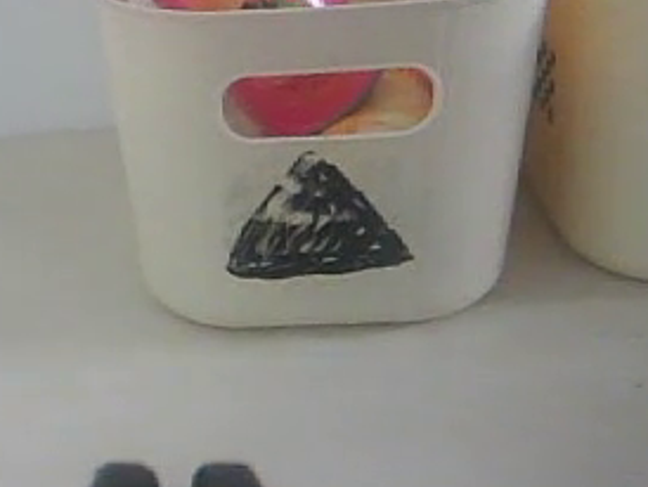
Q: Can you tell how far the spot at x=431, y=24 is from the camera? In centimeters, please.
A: Somewhere near 40.8 cm.
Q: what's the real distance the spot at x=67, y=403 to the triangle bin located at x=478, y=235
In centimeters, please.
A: approx 17.5 cm
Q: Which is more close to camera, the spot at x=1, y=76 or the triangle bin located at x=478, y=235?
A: the triangle bin located at x=478, y=235
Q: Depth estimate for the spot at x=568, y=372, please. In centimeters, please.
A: Roughly 46.0 cm.
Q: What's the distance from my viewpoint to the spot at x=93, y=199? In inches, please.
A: It's roughly 23.3 in from the lens.
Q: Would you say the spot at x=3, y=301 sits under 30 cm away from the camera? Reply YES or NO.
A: NO
